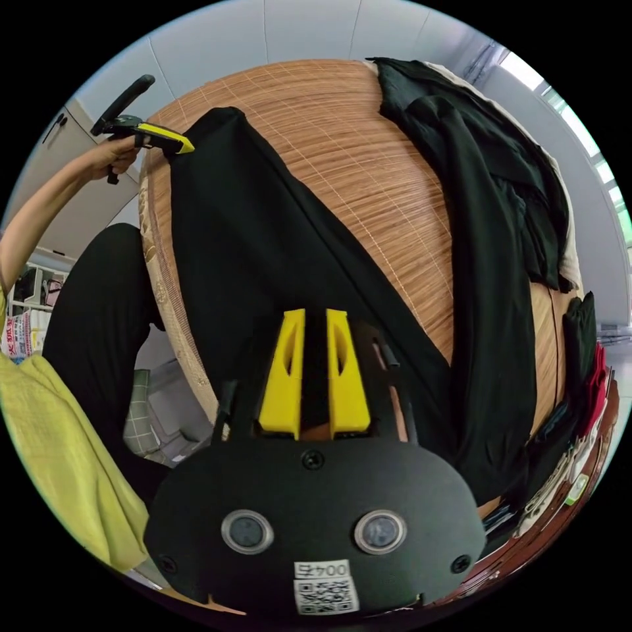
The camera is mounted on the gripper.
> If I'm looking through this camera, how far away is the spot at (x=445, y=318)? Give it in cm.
21.6 cm, roughly.
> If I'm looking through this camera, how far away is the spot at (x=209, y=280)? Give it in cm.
Roughly 17.9 cm.
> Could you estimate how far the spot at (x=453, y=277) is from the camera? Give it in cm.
The camera is 21.7 cm from the spot at (x=453, y=277).
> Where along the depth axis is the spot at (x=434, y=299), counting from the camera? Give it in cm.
It's 21.5 cm away.
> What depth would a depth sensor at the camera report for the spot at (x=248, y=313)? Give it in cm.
About 18.3 cm from the camera.
